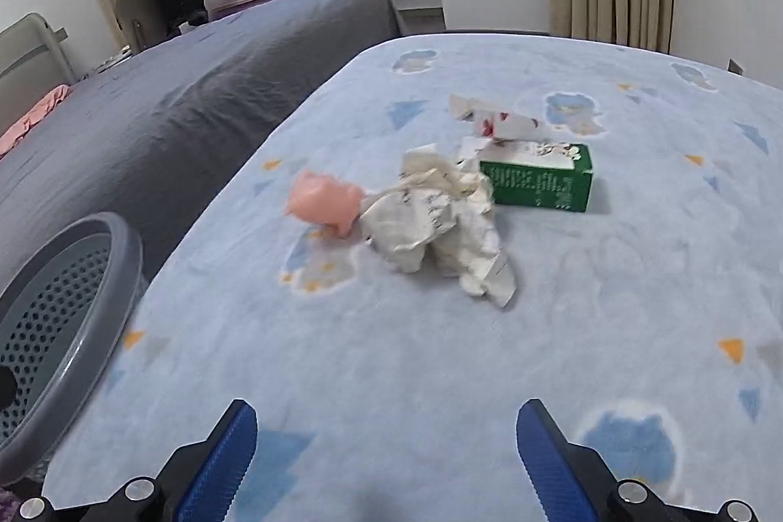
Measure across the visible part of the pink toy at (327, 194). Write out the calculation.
True size ≈ 2.7 cm
Endpoints: (315, 223), (335, 178)
Apparent size = √((335 − 315)² + (223 − 178)²) = 49 px
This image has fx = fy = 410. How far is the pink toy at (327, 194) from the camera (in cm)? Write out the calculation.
Depth = focal length × true size / apparent size = 410 × 2.7 / 49 = 22.6 cm
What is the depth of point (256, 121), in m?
0.602
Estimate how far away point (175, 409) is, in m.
0.187
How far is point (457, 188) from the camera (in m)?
0.198
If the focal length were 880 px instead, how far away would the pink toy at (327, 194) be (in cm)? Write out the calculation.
Depth = focal length × true size / apparent size = 880 × 2.7 / 49 = 48.5 cm
